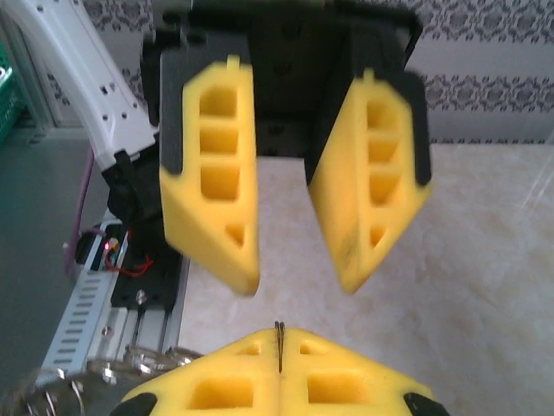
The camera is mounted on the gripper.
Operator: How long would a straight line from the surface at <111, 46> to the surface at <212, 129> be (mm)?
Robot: 635 mm
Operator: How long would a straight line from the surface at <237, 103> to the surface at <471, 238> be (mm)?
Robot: 517 mm
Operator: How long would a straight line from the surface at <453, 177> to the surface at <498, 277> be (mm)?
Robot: 211 mm
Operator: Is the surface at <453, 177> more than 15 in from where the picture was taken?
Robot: Yes
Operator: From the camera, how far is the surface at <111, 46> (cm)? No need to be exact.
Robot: 64 cm
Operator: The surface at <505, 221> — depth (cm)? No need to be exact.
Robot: 57 cm
